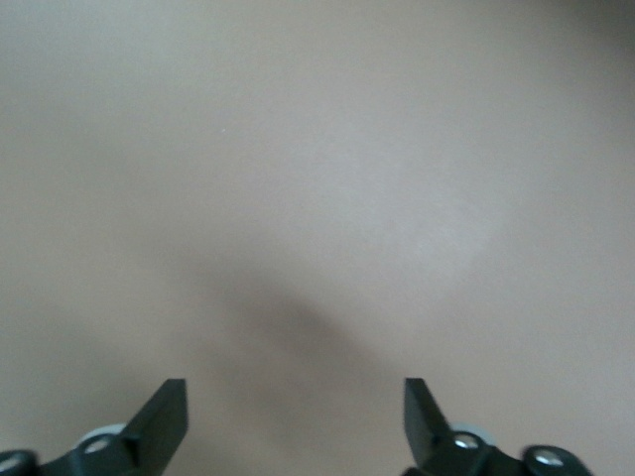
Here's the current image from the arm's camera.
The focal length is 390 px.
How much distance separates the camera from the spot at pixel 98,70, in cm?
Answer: 34.6 centimetres.
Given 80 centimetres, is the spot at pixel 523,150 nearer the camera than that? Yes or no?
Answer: Yes.
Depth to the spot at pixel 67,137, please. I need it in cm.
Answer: 34.7 centimetres.
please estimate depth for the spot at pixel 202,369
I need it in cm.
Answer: 33.8 centimetres.
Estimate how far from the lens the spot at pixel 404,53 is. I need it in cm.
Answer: 33.1 centimetres.
